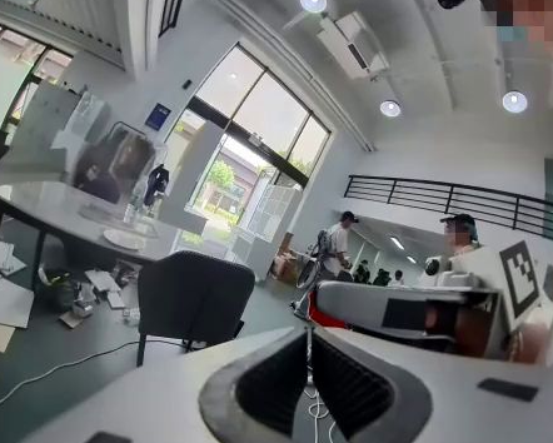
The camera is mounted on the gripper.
Which is closer to the camera if you compare the spot located at <194, 299> and the spot at pixel <260, 109>? Return JSON.
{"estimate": "spot located at <194, 299>"}
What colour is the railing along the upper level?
The railing is black.
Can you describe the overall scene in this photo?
This is a tilted, wide-angle view of a bright indoor workspace with white walls, tall windows and ceiling lights. There are tables, a dark chair and scattered items on the floor, with several people further back. A gripper shows at the bottom of the picture.
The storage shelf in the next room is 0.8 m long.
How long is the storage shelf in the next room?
The storage shelf in the next room is 0.8 m long.
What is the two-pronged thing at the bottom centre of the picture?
It is a gripper with two dark, ridged fingers.
